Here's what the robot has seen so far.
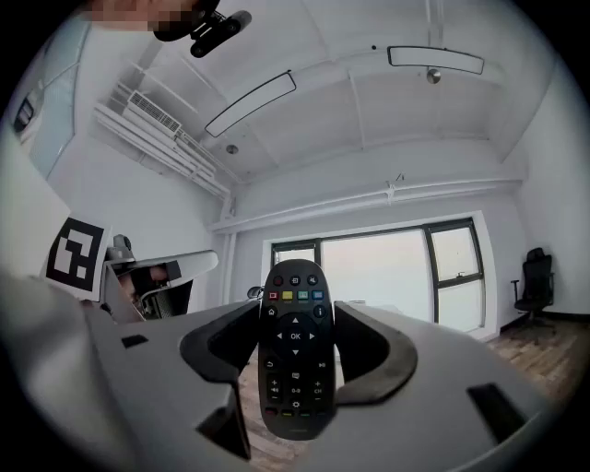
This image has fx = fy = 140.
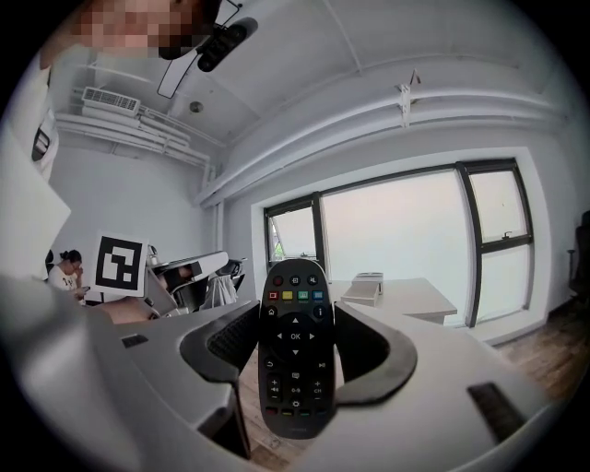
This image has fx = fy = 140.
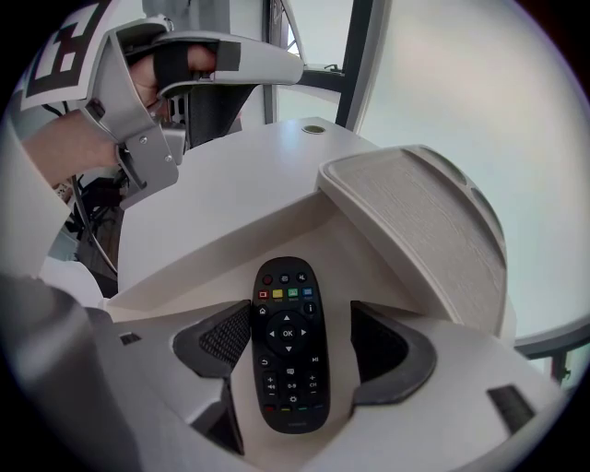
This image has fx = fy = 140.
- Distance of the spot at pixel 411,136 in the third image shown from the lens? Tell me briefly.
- Approximately 42 centimeters.
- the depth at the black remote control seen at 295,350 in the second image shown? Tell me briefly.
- 8 centimeters from the camera.
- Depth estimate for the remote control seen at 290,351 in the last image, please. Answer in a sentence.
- I'd estimate 8 centimeters.
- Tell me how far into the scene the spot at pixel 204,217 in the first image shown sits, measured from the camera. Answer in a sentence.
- That's 247 centimeters.
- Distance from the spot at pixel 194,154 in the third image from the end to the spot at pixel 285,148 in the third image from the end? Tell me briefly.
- About 161 centimeters, straight-line.
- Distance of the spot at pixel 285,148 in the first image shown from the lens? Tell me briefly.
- About 225 centimeters.
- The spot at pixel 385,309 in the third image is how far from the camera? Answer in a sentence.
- It's about 8 centimeters away.
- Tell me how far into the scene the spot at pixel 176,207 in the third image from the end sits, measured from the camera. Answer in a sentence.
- Its depth is about 197 centimeters.
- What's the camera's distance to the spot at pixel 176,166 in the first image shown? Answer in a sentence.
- Its depth is about 177 centimeters.
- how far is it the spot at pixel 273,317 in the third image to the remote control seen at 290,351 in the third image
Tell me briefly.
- Roughly 3 centimeters.
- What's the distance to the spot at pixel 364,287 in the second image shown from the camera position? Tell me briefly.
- Somewhere near 79 centimeters.
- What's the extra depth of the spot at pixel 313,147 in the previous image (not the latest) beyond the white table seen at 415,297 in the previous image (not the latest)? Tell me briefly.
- 53 centimeters behind.
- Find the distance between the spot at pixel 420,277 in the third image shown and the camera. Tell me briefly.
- 6 centimeters.
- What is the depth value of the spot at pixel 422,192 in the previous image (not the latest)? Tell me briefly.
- Somewhere near 111 centimeters.
